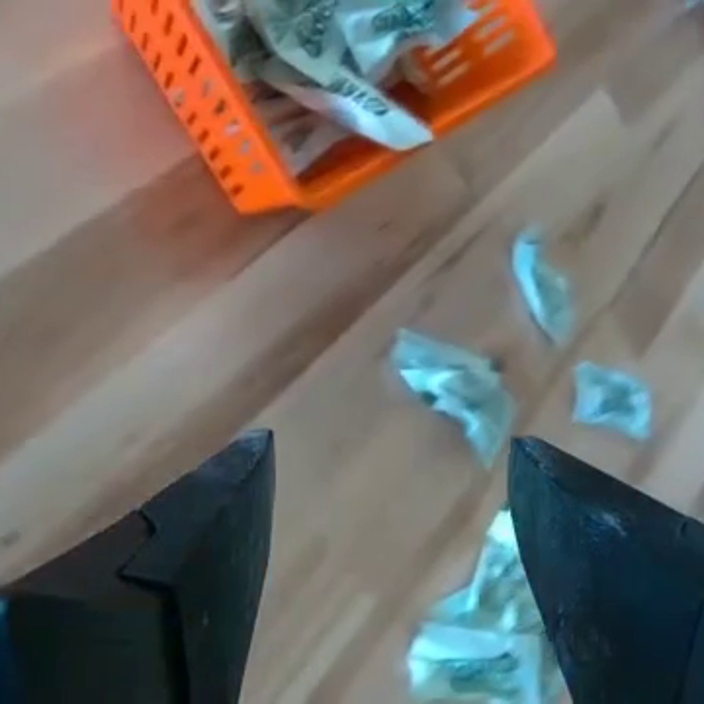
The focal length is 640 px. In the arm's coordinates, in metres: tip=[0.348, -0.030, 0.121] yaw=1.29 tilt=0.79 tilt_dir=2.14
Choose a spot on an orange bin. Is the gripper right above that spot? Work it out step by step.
Orange bin: at (501, 51)
Spot straight below the gripper: (167, 483)
Gap right in the image ≈ 0.116 m
Gap up in the image ≈ 0.181 m
Image right, in the arm's axes = (cos(yaw), sin(yaw)) = (cos(1.29), sin(1.29)) = (0.277, 0.961)
Image up, in the arm's axes = (-sin(yaw), cos(yaw)) = (-0.961, 0.277)
Move = gap right × image right + gap up × image up = 0.116 × (0.277, 0.961) + 0.181 × (-0.961, 0.277) = (-0.142, 0.162) m
Goal = tip + move = (0.348, -0.030) + (-0.142, 0.162) = (0.206, 0.132) m
Distance to move = √((-0.142)² + 0.162²) = 0.215 m
Lined up (within 0.02 m)? 0.215 ≥ 0.02, so no
